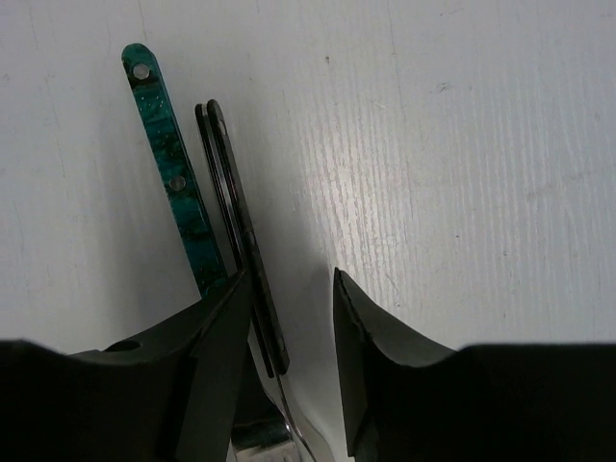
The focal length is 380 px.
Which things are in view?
In view are a pale table surface, a utensil with a riveted handle, a thin dark-handled utensil and two black gripper fingers.

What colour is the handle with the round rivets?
The riveted handle is dark green.

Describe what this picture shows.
Black gripper fingers reach over a pale surface where a utensil with a riveted handle lies beside a thin dark-handled one.

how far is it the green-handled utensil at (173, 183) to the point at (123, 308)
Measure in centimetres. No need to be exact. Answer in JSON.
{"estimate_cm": 6}

